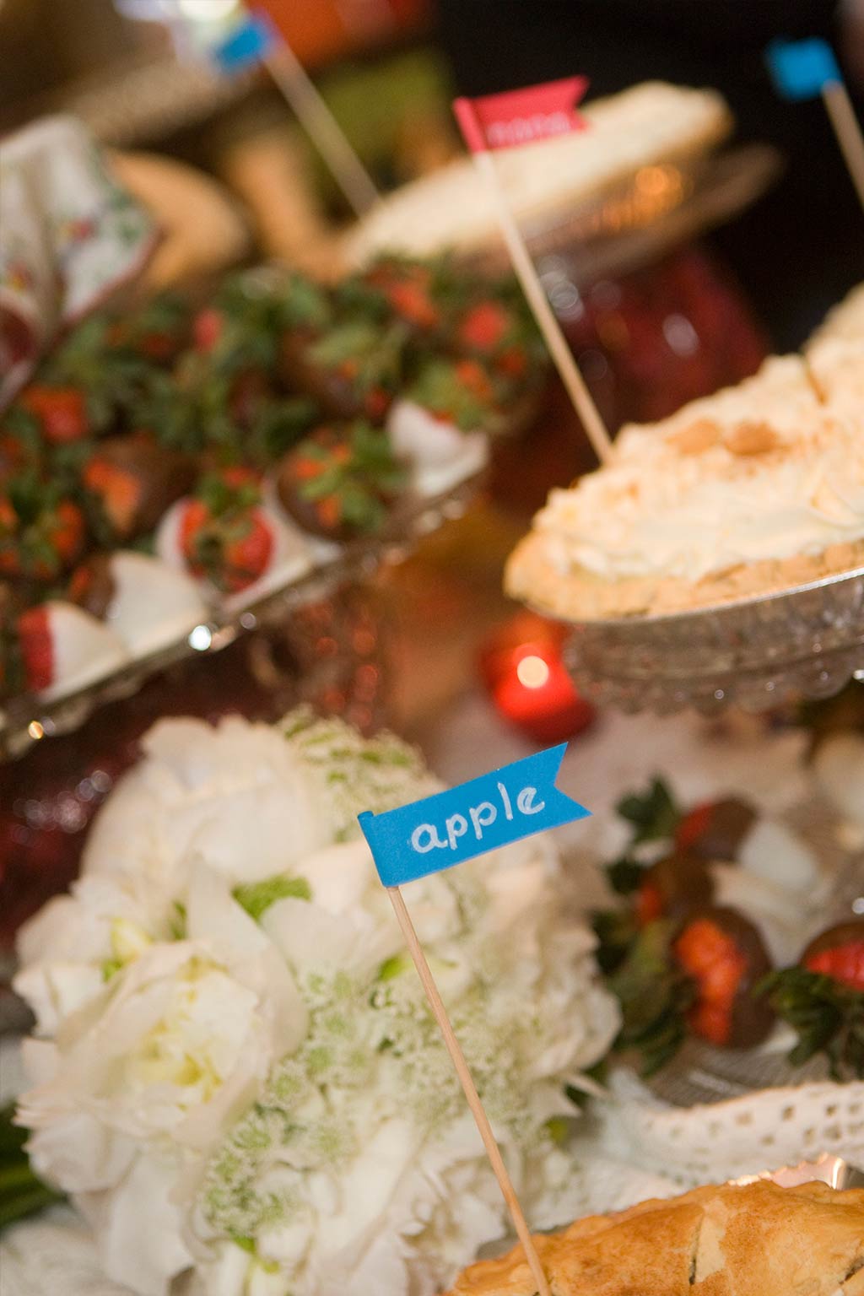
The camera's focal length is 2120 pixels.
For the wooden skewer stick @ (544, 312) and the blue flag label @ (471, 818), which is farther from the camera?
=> the wooden skewer stick
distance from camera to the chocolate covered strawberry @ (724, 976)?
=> 66.1cm
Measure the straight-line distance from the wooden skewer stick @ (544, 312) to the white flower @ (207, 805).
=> 20.6cm
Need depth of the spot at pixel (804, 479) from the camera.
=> 62.8cm
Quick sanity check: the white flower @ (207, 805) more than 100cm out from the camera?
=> no
